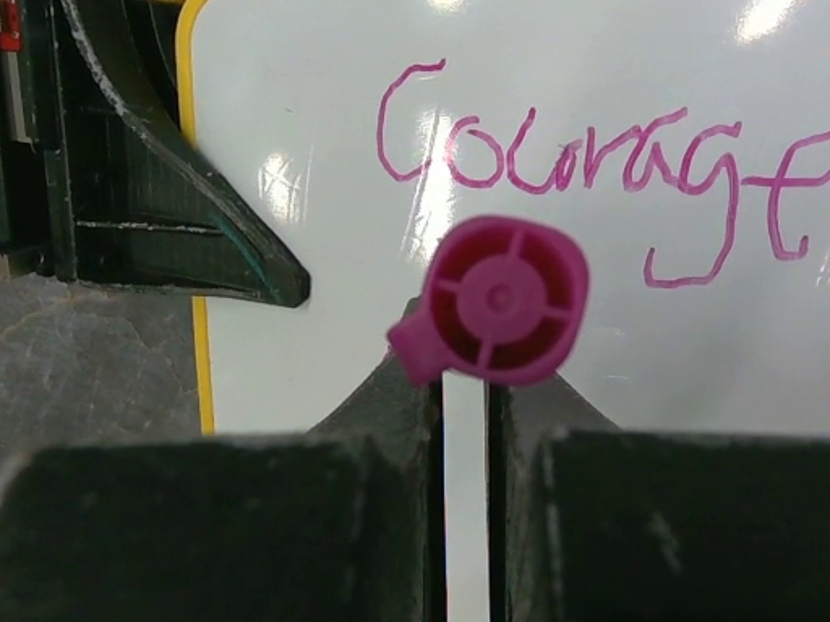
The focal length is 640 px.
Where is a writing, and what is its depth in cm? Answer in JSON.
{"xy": [579, 162], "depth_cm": 18.2}
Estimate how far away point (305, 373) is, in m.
0.231
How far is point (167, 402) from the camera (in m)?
0.363
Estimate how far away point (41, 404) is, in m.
0.383
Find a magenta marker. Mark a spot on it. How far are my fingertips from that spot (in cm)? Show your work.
Where the fingertips would meet: at (467, 318), depth: about 14.9 cm
Magenta marker: at (500, 313), depth: about 6.7 cm
Ahead = object depth - fingertip depth = 6.7 - 14.9 = -8.2 cm
Right of the fingertips: about 0.5 cm
Down from the fingertips: about -1.1 cm
Distance = sqrt(ahead^2 + right^2 + down^2) = sqrt((-8.2)^2 + 0.5^2 + (-1.1)^2) = 8.3 cm
